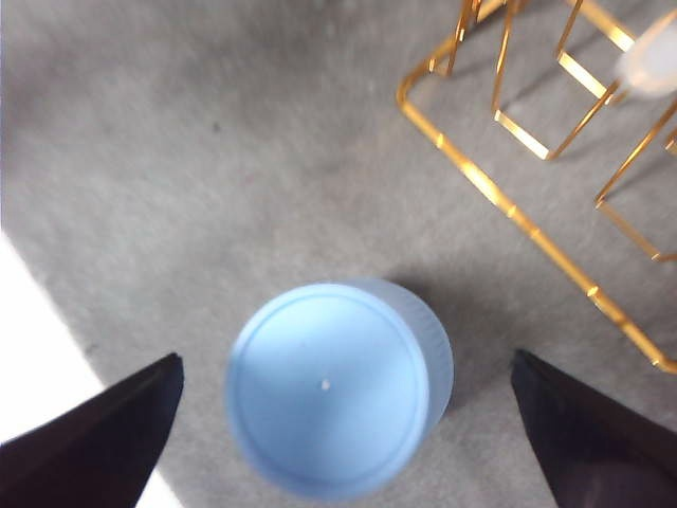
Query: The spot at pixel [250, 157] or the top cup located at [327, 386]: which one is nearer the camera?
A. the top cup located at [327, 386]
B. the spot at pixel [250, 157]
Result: A.
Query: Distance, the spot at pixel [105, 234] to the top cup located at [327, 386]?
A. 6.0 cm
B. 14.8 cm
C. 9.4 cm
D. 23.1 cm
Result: D.
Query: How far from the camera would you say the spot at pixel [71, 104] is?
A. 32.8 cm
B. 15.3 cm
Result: A.
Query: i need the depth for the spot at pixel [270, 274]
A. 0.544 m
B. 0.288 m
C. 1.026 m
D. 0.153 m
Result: B.
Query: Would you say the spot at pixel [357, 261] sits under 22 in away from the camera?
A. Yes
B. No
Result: A.
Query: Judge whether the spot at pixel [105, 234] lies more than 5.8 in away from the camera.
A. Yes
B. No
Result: A.
